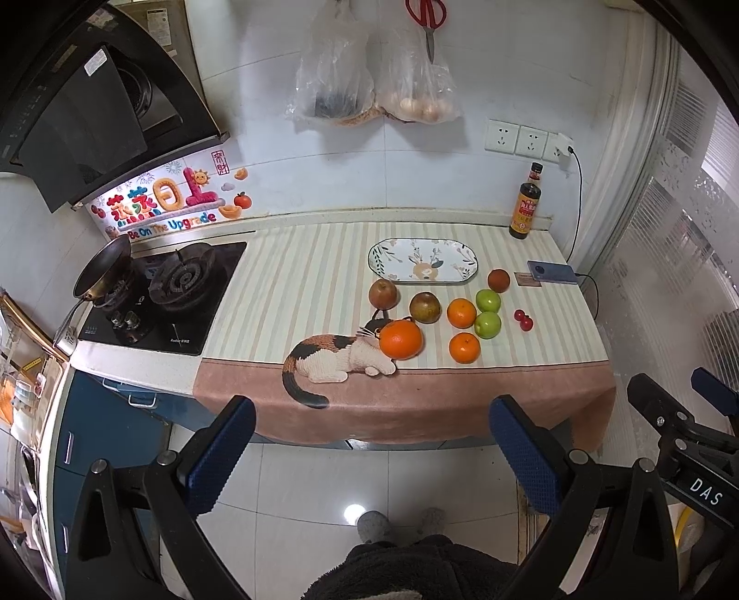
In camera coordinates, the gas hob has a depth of 0.666m.
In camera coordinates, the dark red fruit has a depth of 0.617m.
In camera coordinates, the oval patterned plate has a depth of 0.713m.
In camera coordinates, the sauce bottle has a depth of 0.666m.
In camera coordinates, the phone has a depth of 0.671m.
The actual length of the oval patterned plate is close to 0.285m.
